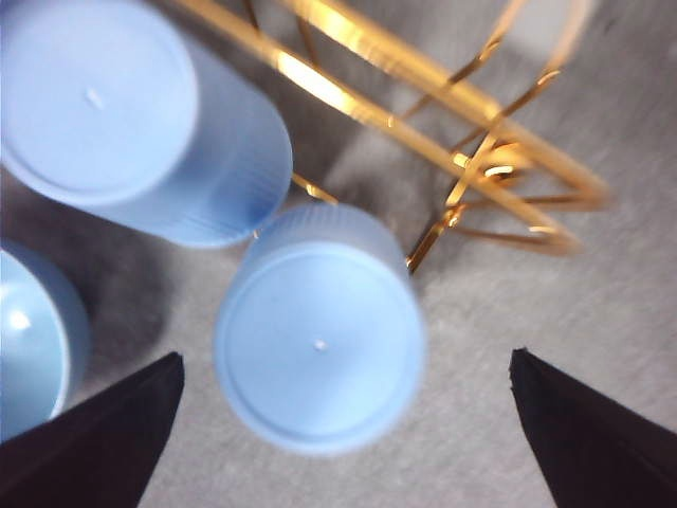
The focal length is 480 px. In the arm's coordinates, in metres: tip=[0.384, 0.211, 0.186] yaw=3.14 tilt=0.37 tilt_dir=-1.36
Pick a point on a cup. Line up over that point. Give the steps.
Cup: at (321, 338)
Going straight down, the gripper lands at: (351, 364)
Offset right in the image ≈ -0.008 m
Offset up in the image ≈ 0.007 m
Image right, in the arm's axes = (cos(yaw), sin(yaw)) = (cos(3.14), sin(3.14)) = (-1.000, 0.002)
Image up, in the arm's axes = (-sin(yaw), cos(yaw)) = (-0.002, -1.000)
Move = offset right × image right + offset up × image up = -0.008 × (-1.000, 0.002) + 0.007 × (-0.002, -1.000) = (0.008, -0.007) m
Goal = tip + move = (0.384, 0.211) + (0.008, -0.007) = (0.392, 0.204) m
Distance to move = √(0.008² + (-0.007)²) = 0.011 m
Lined up before moving (within 0.02 m)? 0.011 < 0.02, so yes
